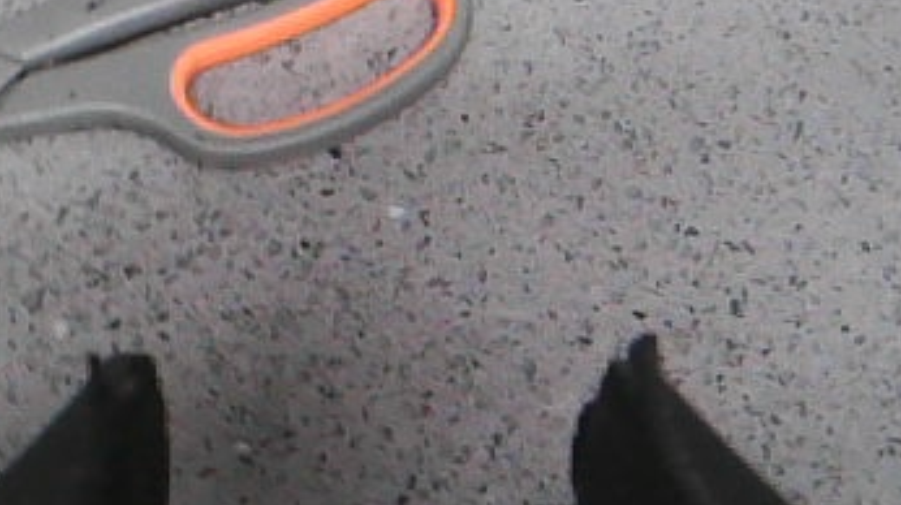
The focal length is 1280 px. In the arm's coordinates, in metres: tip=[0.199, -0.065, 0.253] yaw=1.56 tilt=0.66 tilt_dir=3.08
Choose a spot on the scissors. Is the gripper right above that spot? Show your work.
Scissors: at (102, 55)
Spot straight below the gripper: (323, 468)
Gap right in the image ≈ -0.049 m
Gap up in the image ≈ 0.080 m
Image right, in the arm's axes = (cos(yaw), sin(yaw)) = (cos(1.56), sin(1.56)) = (0.011, 1.000)
Image up, in the arm's axes = (-sin(yaw), cos(yaw)) = (-1.000, 0.011)
Move = gap right × image right + gap up × image up = -0.049 × (0.011, 1.000) + 0.080 × (-1.000, 0.011) = (-0.081, -0.048) m
Target = tip + move = (0.199, -0.065) + (-0.081, -0.048) = (0.118, -0.113) m
Length of the move = √((-0.081)² + (-0.048)²) = 0.094 m
Lined up (within 0.02 m)? 0.094 ≥ 0.02, so no
